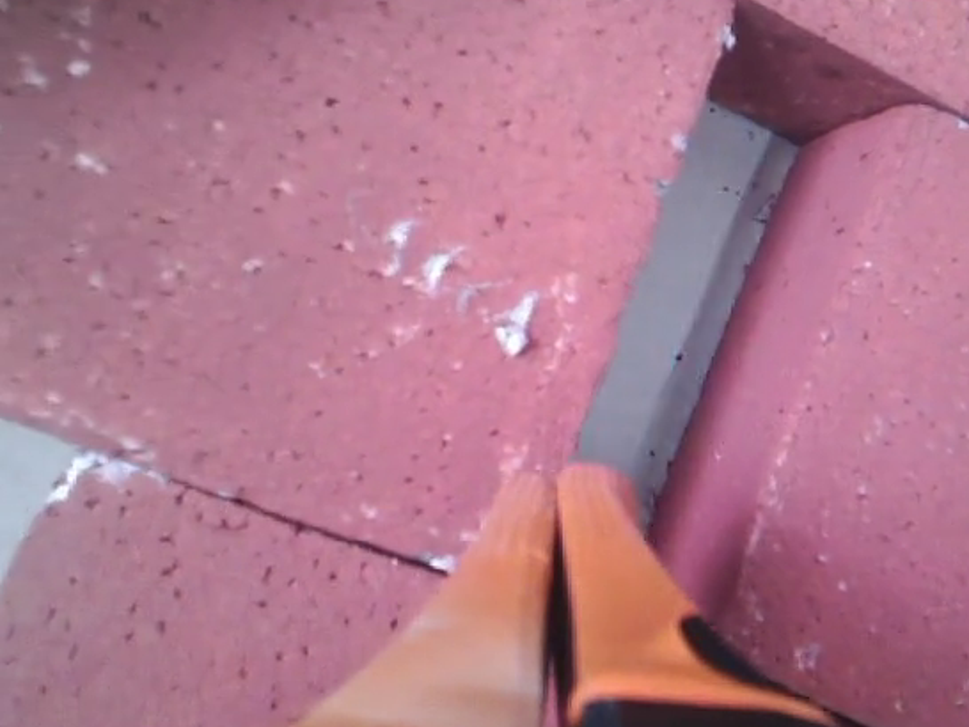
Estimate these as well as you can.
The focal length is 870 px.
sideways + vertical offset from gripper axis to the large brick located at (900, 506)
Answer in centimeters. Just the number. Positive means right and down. (6.5, 2.3)
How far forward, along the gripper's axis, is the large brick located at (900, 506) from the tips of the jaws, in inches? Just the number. 1.6
